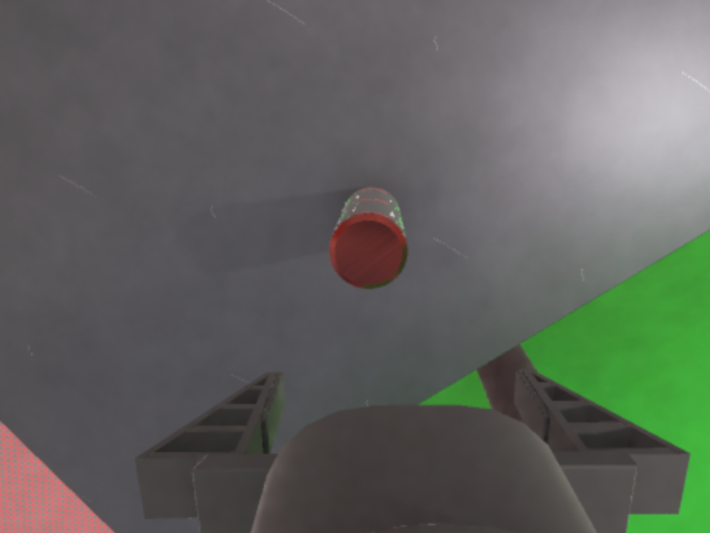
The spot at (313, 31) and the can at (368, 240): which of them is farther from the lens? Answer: The spot at (313, 31)
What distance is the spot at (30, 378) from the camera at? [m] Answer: Approximately 0.511 m
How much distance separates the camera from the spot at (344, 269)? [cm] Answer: Approximately 31.5 cm
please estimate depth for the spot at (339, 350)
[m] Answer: Approximately 0.483 m
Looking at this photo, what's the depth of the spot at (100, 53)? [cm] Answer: Approximately 40.8 cm
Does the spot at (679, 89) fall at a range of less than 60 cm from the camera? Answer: Yep
